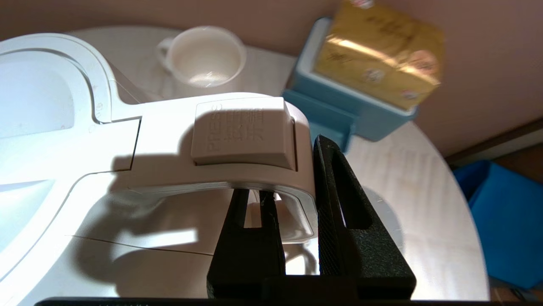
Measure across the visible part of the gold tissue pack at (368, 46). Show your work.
Real size ≈ 13.3 cm
Edge pixels: (329, 30), (441, 77)
Size in pixels = √((441 - 329)² + (77 - 30)²) = 121 px
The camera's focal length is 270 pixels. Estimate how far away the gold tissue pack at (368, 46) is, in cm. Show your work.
Depth = focal length · real size / size in pixels = 270 · 13.3 / 121 = 29.7 cm
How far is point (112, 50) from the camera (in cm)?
40.0
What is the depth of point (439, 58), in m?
0.302
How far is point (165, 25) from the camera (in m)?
0.435
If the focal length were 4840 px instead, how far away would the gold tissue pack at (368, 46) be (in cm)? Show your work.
Depth = focal length · real size / size in pixels = 4840 · 13.3 / 121 = 532.0 cm
